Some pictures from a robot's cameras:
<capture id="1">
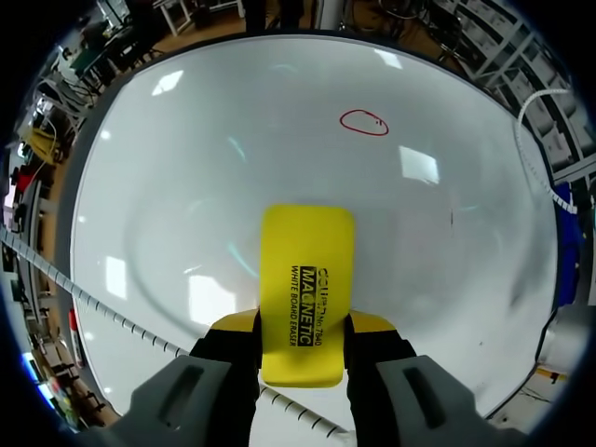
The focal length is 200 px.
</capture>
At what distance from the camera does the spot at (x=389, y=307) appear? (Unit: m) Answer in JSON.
{"estimate_m": 0.121}
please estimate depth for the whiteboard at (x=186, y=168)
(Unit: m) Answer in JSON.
{"estimate_m": 0.135}
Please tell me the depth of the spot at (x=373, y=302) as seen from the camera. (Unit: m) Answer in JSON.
{"estimate_m": 0.122}
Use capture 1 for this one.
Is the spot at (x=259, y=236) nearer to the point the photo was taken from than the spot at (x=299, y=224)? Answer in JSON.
{"estimate": false}
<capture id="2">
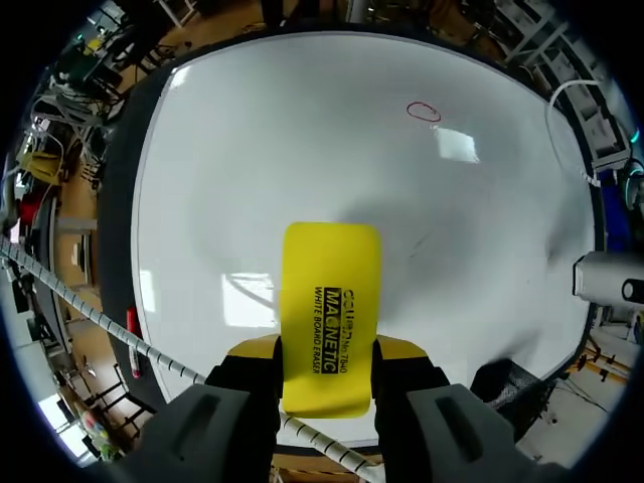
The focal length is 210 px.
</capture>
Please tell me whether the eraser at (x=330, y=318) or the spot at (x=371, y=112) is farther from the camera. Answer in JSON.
{"estimate": "spot at (x=371, y=112)"}
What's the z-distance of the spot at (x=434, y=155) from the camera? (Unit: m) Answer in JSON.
{"estimate_m": 0.185}
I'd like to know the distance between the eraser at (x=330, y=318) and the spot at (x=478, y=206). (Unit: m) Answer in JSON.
{"estimate_m": 0.201}
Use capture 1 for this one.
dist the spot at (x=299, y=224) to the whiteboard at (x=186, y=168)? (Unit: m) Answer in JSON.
{"estimate_m": 0.111}
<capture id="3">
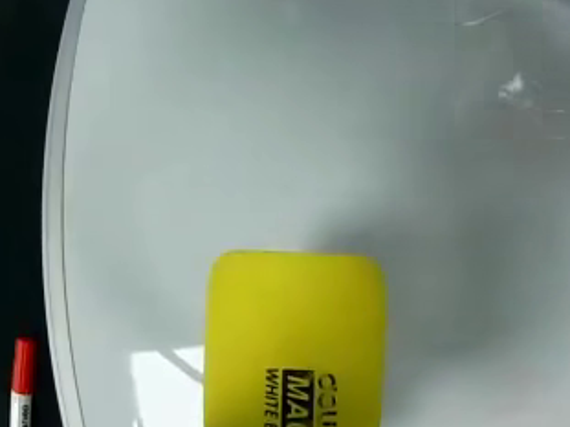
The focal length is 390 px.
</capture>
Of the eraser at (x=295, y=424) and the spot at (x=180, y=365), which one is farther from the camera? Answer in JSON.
{"estimate": "spot at (x=180, y=365)"}
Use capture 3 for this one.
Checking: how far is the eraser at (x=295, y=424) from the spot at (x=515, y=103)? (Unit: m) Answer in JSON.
{"estimate_m": 0.231}
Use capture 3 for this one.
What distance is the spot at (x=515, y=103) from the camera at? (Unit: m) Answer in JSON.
{"estimate_m": 0.211}
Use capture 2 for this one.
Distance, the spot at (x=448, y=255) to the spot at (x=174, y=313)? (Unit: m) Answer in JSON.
{"estimate_m": 0.306}
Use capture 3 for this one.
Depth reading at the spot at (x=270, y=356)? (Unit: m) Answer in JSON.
{"estimate_m": 0.089}
